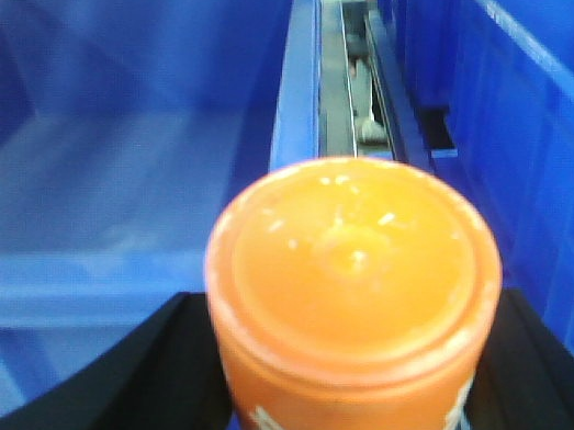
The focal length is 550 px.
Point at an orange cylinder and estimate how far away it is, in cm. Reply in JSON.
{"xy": [353, 262], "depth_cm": 8.5}
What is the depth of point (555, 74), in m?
0.321
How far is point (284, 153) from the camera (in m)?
0.223
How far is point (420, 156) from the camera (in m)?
0.536
